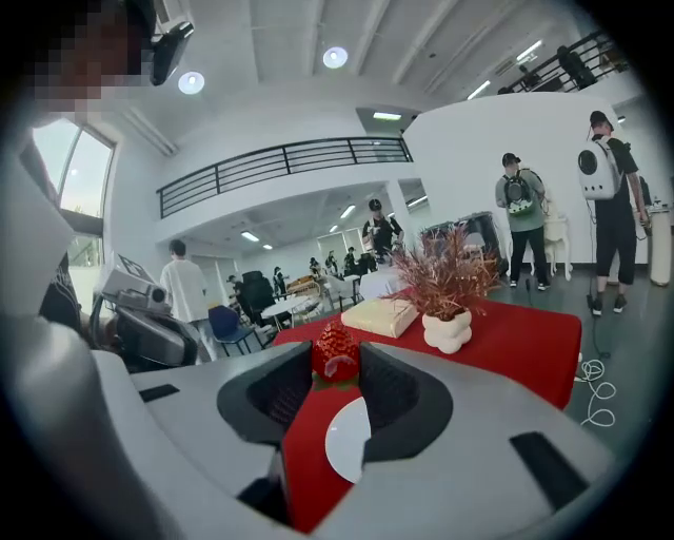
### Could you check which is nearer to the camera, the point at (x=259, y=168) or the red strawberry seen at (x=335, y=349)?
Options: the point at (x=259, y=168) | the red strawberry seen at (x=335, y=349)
the red strawberry seen at (x=335, y=349)

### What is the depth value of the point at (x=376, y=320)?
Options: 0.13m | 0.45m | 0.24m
0.45m

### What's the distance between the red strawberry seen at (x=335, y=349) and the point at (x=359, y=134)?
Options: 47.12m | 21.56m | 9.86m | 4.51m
4.51m

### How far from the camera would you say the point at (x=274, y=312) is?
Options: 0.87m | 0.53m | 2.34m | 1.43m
1.43m

